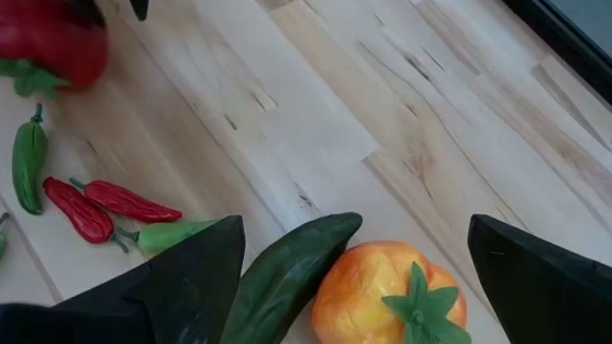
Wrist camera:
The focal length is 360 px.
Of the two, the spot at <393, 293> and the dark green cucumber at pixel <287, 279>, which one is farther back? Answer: dark green cucumber at pixel <287, 279>
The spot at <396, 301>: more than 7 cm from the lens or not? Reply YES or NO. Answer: YES.
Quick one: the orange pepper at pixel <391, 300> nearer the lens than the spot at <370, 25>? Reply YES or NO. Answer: YES.
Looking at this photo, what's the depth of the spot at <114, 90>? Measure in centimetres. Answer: 25.6
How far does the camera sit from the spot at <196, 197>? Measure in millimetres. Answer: 236
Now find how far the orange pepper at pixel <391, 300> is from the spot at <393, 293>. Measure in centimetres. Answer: 0.6
